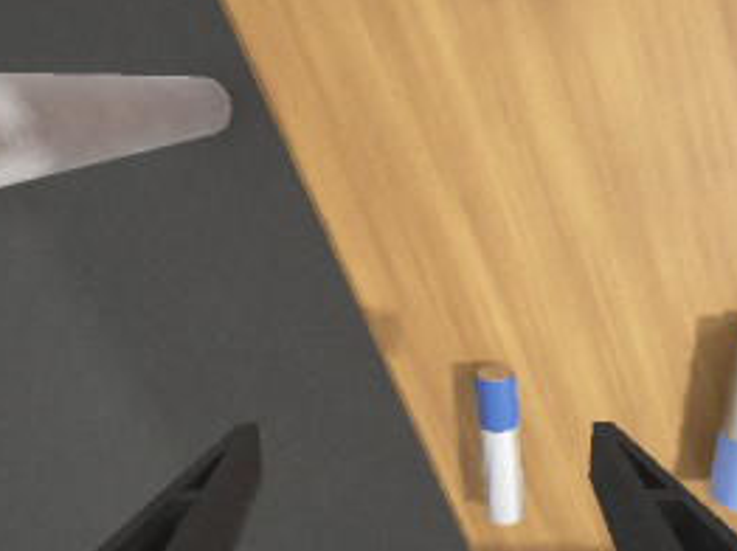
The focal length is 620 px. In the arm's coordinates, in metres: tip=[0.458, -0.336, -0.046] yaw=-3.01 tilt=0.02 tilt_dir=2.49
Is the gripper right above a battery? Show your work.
Battery: pixel (499, 442)
Spot straight below the gripper: (423, 345)
Offset right in the picture: about 0.019 m
Offset up in the picture: about -0.023 m
Picture right, in the arm's axes = (cos(yaw), sin(yaw)) = (cos(-3.01), sin(-3.01)) = (-0.991, -0.131)
Picture up, in the arm's axes = (-sin(yaw), cos(yaw)) = (0.131, -0.991)
Move = offset right * picture right + offset up * picture up = 0.019 * (-0.991, -0.131) + (-0.023) * (0.131, -0.991) = (-0.022, 0.020) m
Target = tip + move = (0.458, -0.336) + (-0.022, 0.020) = (0.436, -0.316) m
Length of the move = sqrt((-0.022)^2 + 0.020^2) = 0.030 m
Lined up (within 0.02 m)? 0.030 >= 0.02, so no
